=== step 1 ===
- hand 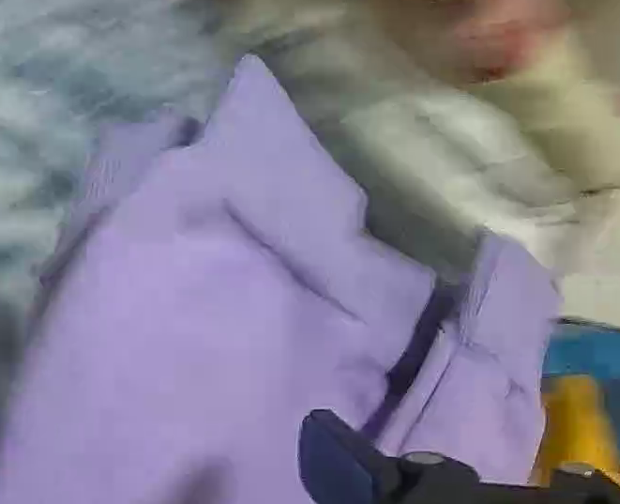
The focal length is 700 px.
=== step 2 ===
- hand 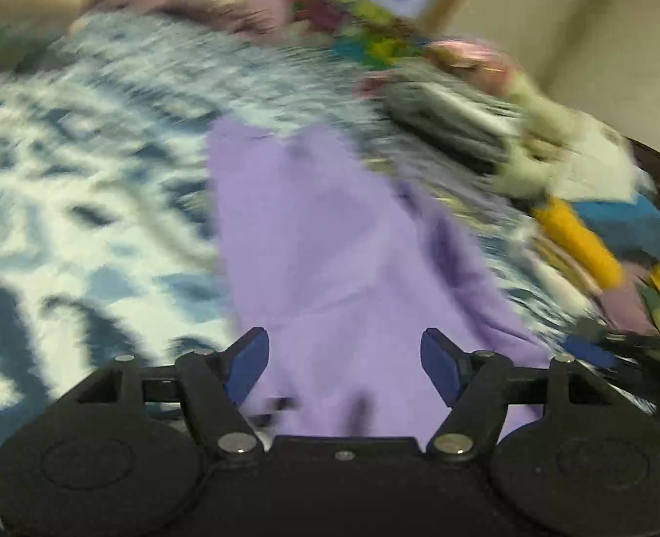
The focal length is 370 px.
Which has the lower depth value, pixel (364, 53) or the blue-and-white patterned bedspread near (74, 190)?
The blue-and-white patterned bedspread near (74, 190)
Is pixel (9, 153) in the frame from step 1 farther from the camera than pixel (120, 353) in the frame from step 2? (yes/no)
Yes
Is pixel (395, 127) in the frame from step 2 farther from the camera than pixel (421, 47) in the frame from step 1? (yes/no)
No
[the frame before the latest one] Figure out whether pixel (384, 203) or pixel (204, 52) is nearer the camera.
Pixel (384, 203)
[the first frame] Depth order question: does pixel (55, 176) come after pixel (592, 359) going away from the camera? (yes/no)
No
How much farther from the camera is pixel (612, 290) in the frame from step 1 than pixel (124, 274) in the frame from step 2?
0.786 metres
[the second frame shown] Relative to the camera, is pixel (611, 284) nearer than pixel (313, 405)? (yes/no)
No
